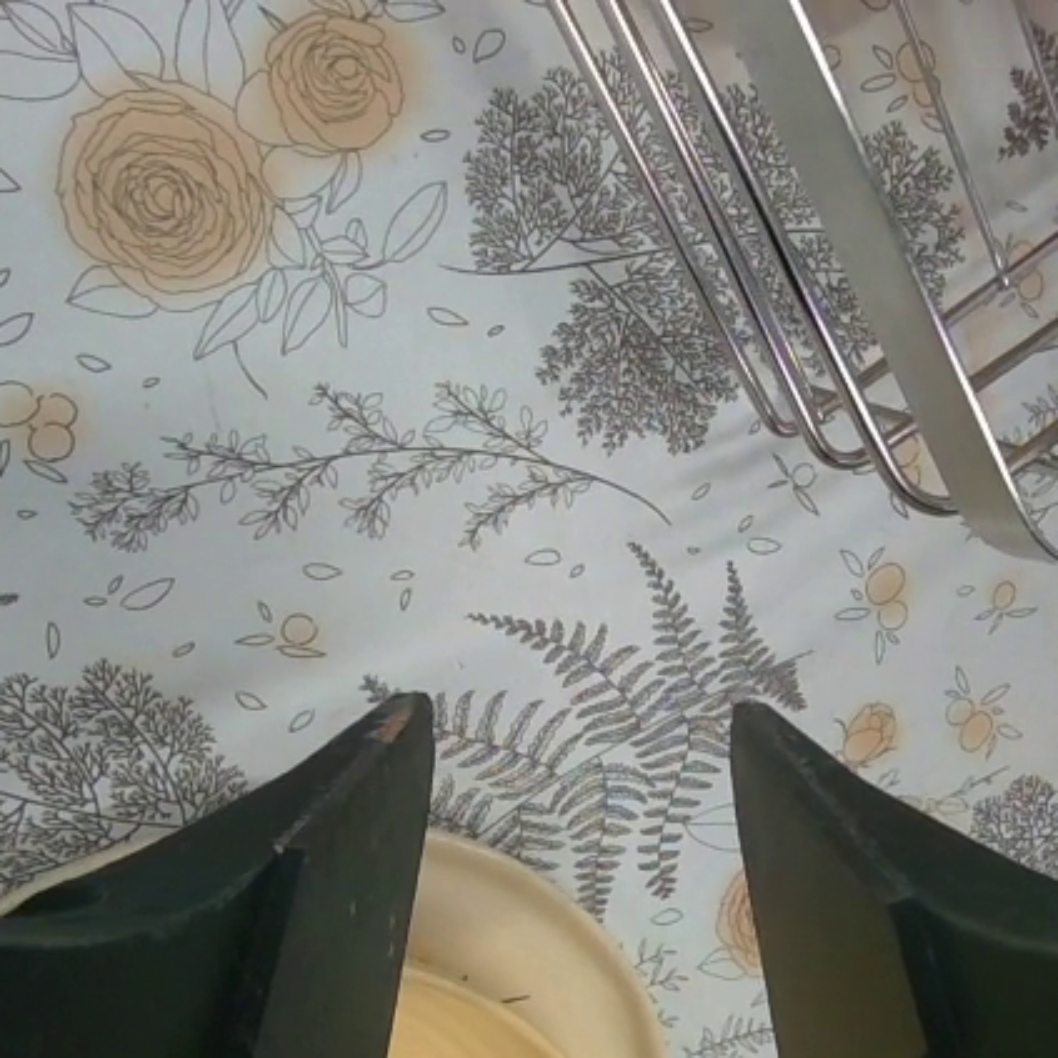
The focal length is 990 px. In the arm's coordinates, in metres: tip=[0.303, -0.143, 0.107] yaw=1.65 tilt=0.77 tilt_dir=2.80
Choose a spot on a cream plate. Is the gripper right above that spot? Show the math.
Cream plate: at (493, 929)
Spot straight below the gripper: (445, 612)
Error right in the image ≈ 0.009 m
Error up in the image ≈ -0.080 m
Image right, in the arm's axes = (cos(yaw), sin(yaw)) = (cos(1.65), sin(1.65)) = (-0.079, 0.997)
Image up, in the arm's axes = (-sin(yaw), cos(yaw)) = (-0.997, -0.079)
Move = error right × image right + error up × image up = 0.009 × (-0.079, 0.997) + (-0.080) × (-0.997, -0.079) = (0.079, 0.015) m
Target = tip + move = (0.303, -0.143) + (0.079, 0.015) = (0.382, -0.128) m
Length of the move = √(0.079² + 0.015²) = 0.080 m
Lined up (within 0.02 m)? 0.080 ≥ 0.02, so no
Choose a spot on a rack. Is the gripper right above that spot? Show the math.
Rack: at (944, 393)
Spot straight below the gripper: (445, 612)
Error right in the image ≈ 0.043 m
Error up in the image ≈ 0.049 m
Image right, in the arm's axes = (cos(yaw), sin(yaw)) = (cos(1.65), sin(1.65)) = (-0.079, 0.997)
Image up, in the arm's axes = (-sin(yaw), cos(yaw)) = (-0.997, -0.079)
Move = error right × image right + error up × image up = 0.043 × (-0.079, 0.997) + 0.049 × (-0.997, -0.079) = (-0.052, 0.039) m
Target = tip + move = (0.303, -0.143) + (-0.052, 0.039) = (0.251, -0.104) m
Length of the move = √((-0.052)² + 0.039²) = 0.065 m
Lined up (within 0.02 m)? 0.065 ≥ 0.02, so no
